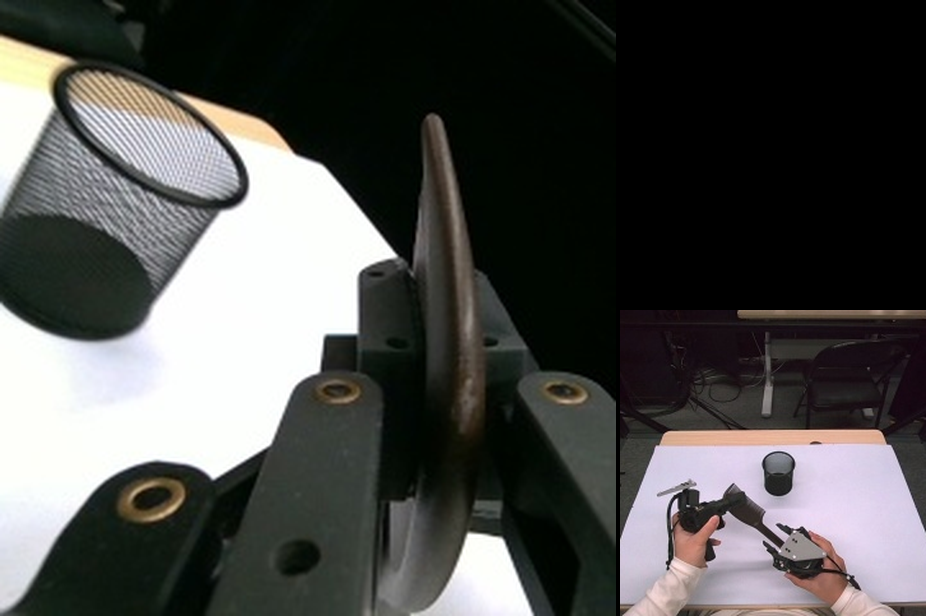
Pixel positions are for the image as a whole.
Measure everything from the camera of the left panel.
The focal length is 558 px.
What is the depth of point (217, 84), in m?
1.477
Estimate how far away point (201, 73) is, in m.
1.445
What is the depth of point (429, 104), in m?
1.321
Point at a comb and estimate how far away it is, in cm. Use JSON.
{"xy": [447, 319], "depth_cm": 8.1}
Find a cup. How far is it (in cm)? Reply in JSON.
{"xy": [104, 209], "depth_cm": 22.3}
